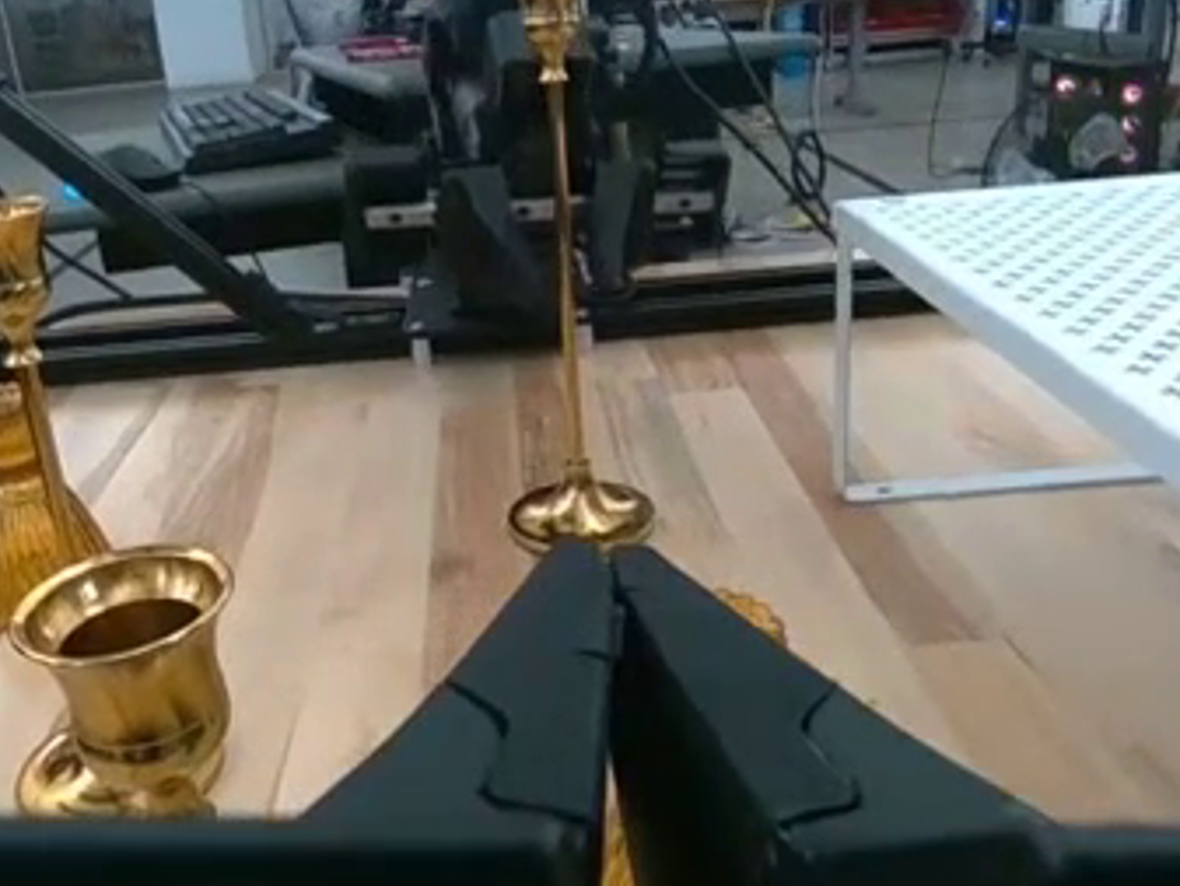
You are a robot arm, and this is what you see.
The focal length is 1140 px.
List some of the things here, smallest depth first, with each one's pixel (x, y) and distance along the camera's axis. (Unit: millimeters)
gold candle holder: [127, 639]; 179 mm
black keyboard: [253, 127]; 1123 mm

